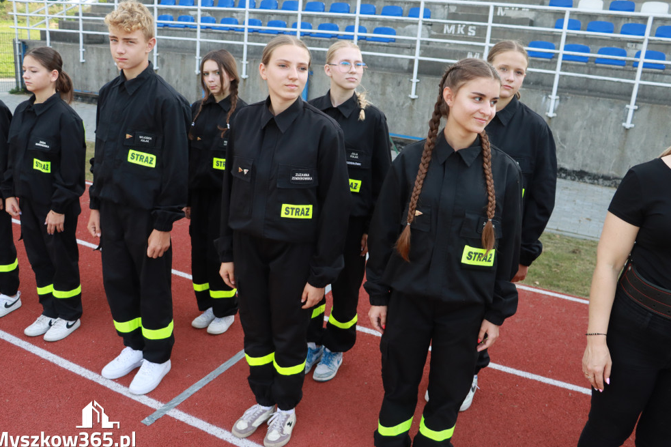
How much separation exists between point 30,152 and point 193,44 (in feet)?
42.3

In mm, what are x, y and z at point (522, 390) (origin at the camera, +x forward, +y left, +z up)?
(3841, -1371, -1221)

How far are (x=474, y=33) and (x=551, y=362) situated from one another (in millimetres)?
11144

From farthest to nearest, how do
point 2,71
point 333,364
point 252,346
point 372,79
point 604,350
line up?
1. point 2,71
2. point 372,79
3. point 333,364
4. point 252,346
5. point 604,350

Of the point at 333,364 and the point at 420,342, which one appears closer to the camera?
the point at 420,342

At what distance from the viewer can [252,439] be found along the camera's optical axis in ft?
10.3

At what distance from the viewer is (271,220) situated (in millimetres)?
2830

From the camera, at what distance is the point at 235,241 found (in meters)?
3.03

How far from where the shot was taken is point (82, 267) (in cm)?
554

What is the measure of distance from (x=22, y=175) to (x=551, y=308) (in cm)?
485

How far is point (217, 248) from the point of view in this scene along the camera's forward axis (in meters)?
3.19

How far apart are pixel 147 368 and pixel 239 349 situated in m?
0.75

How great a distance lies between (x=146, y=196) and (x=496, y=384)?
2.82 metres

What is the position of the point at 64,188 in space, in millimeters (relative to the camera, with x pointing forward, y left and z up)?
(3875, 2001, 262)

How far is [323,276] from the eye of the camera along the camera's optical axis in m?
2.88

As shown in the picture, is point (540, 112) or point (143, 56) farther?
point (540, 112)

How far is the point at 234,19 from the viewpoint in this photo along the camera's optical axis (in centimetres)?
1546

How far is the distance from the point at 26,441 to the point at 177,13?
17347 millimetres

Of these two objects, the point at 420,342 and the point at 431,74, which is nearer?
the point at 420,342

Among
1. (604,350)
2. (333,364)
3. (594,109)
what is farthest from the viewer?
(594,109)

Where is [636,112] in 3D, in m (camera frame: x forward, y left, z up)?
(10.18, -5.83, 2.15)

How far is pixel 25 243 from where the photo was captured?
4302 mm

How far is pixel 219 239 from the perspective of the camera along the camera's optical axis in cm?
319
